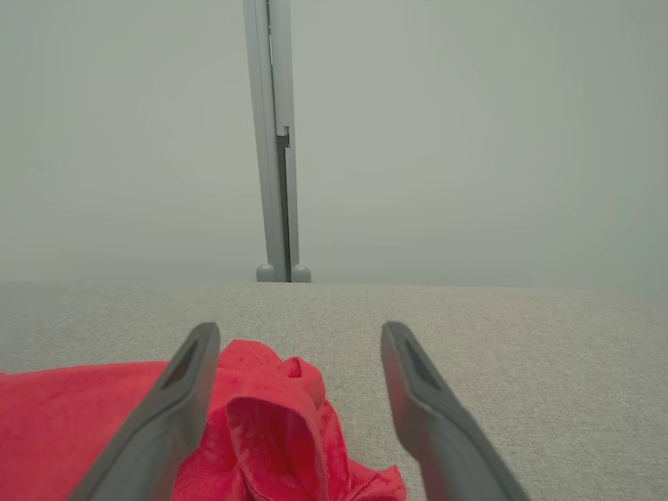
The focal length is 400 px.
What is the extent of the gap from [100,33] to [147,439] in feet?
2.63

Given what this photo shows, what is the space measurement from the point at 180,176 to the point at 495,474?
0.79 metres

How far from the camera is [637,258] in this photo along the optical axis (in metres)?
0.79

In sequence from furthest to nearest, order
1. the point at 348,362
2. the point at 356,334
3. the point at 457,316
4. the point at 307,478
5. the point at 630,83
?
the point at 630,83, the point at 457,316, the point at 356,334, the point at 348,362, the point at 307,478

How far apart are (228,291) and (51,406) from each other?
0.25 metres

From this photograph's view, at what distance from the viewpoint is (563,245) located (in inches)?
31.06

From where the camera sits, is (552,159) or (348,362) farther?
(552,159)

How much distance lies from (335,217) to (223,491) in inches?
24.73

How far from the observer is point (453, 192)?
75.6 cm

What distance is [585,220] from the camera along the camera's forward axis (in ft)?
2.52

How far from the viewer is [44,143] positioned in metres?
0.74

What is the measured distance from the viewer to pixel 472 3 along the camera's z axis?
0.64m

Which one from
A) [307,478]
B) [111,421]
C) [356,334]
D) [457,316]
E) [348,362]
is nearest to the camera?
[307,478]

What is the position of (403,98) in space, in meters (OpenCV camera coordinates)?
(0.111, -0.245, 0.698)

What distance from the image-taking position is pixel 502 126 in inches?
27.94

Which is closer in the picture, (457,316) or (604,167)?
(457,316)

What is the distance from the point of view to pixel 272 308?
1.373ft

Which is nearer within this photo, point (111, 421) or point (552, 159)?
point (111, 421)

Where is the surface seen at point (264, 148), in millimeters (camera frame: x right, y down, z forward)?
(-128, -183, 737)

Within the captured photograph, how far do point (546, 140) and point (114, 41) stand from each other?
736 millimetres

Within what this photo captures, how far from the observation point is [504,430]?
27.6 cm

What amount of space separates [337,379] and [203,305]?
0.19 m

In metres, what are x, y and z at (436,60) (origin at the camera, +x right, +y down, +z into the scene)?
(0.156, -0.293, 0.674)
